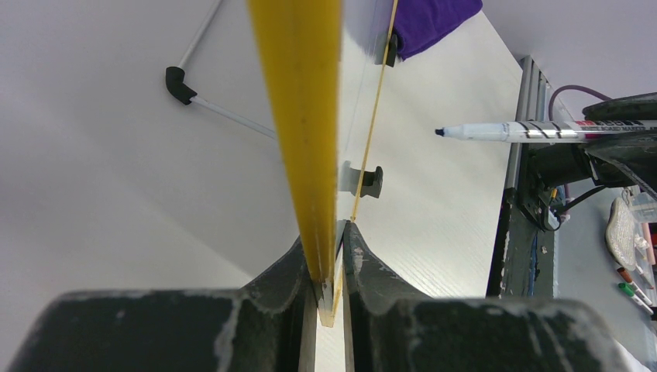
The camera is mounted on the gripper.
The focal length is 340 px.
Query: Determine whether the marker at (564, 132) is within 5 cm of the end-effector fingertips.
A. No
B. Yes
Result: A
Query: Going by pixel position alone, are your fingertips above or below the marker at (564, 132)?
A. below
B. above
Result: A
